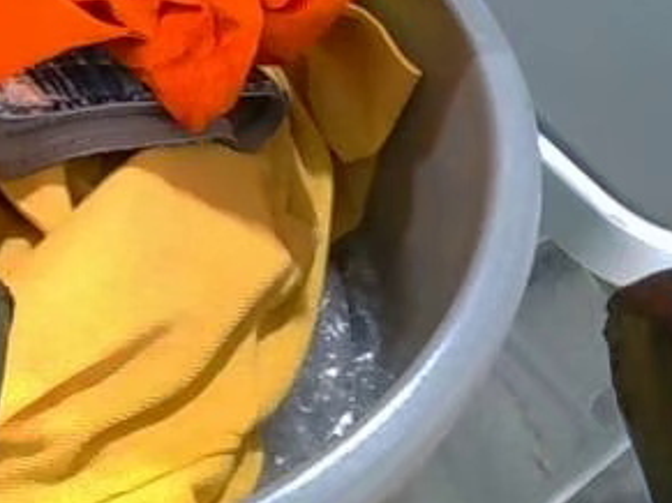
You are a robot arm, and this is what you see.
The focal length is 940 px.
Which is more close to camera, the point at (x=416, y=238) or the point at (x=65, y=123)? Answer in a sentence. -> The point at (x=65, y=123) is in front.
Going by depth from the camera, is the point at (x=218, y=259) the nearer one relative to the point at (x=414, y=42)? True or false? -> True.
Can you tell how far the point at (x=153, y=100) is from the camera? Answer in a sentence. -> That's 10.5 inches.
